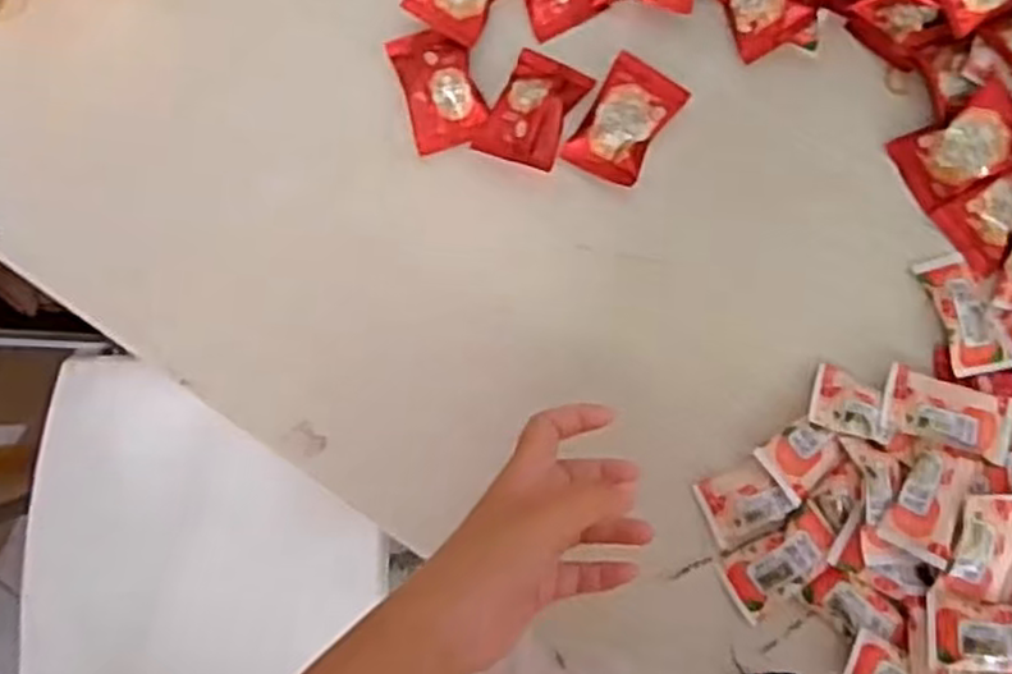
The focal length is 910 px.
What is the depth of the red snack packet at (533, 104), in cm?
58.6
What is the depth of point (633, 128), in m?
0.579
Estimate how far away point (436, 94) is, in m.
0.583
